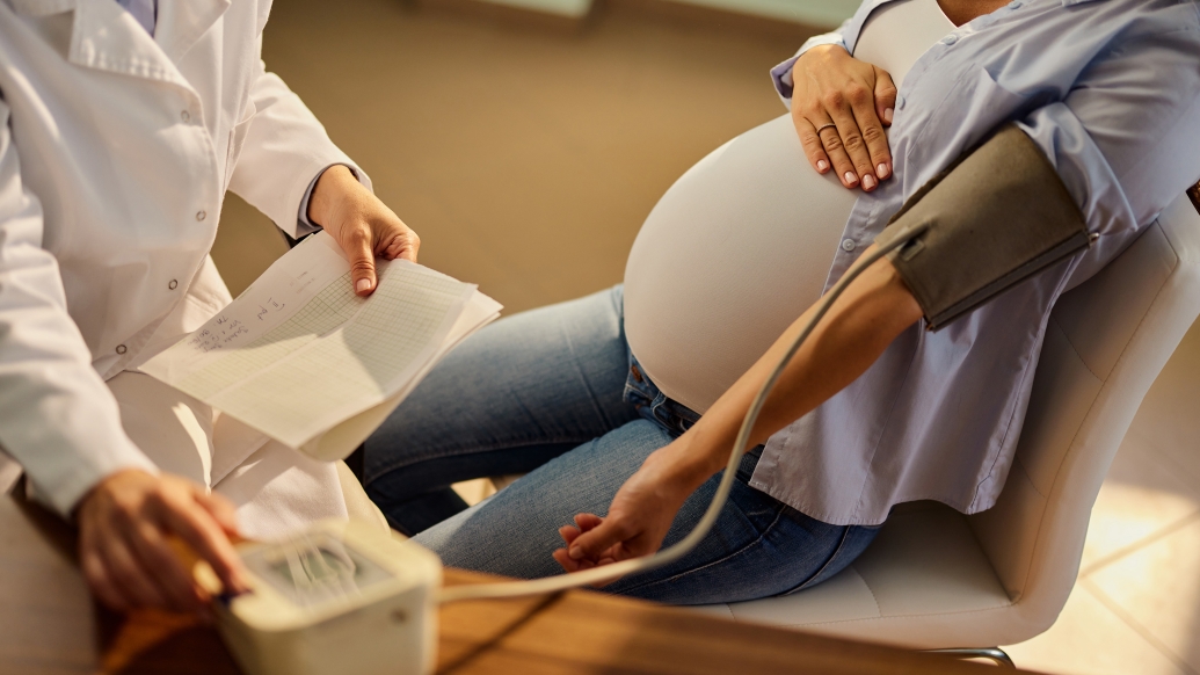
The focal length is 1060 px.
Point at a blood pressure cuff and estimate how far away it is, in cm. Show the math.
Pixel: (986, 226)
Endpoints: (909, 289), (1057, 173)
Size in pixels = sqrt((1057 - 909)^2 + (289 - 173)^2) = 188 px
True size: about 13.7 cm
Distance from the camera = focal length * true size / size in pixels = 1060 * 13.7 / 188 = 77.2 cm
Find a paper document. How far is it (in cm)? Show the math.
Pixel: (324, 347)
Endpoints: (140, 369), (497, 304)
Size in pixels = sqrt((497 - 140)^2 + (369 - 304)^2) = 363 px
True size: about 27.5 cm
Distance from the camera = focal length * true size / size in pixels = 1060 * 27.5 / 363 = 80.3 cm
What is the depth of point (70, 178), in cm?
75.7
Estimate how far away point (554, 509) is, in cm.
93.5
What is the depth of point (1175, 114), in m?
0.785
